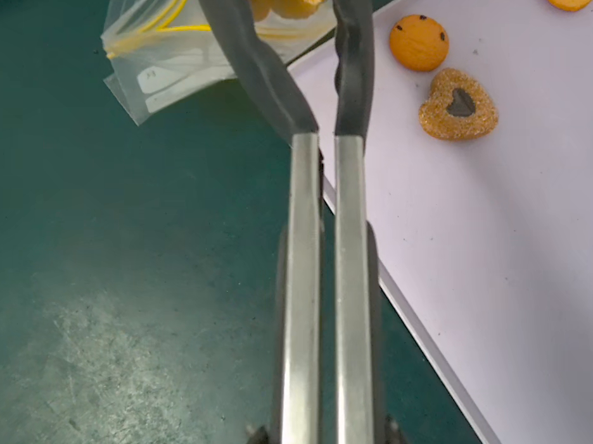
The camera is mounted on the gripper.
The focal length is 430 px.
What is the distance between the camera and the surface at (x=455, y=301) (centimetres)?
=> 26.7
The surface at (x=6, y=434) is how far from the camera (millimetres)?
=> 267
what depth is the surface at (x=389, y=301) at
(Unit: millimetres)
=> 270
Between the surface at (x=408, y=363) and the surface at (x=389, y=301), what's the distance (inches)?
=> 1.5
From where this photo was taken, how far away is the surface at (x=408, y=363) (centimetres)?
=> 26.2
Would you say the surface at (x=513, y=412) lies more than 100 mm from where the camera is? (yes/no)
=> Yes
